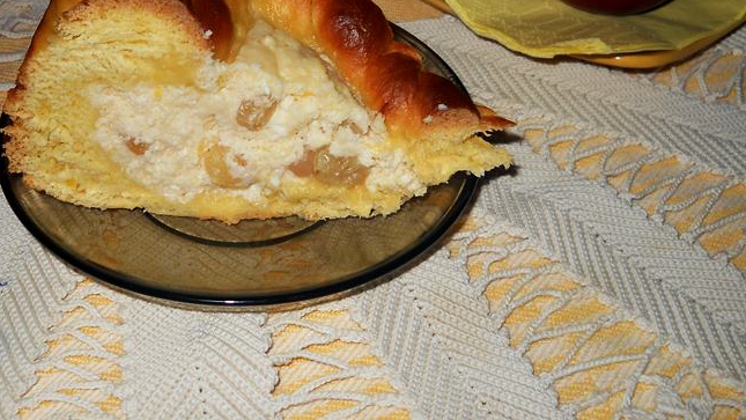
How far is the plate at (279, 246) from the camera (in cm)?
31.5
